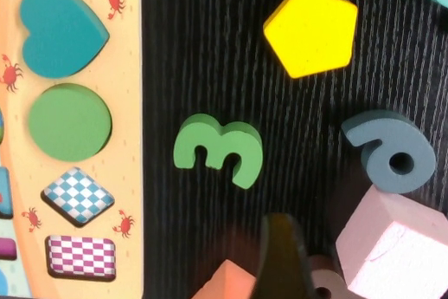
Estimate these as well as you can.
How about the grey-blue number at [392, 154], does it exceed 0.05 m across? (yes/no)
no
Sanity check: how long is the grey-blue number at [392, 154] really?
0.04 m
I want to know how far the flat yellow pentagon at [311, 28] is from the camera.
0.20 m
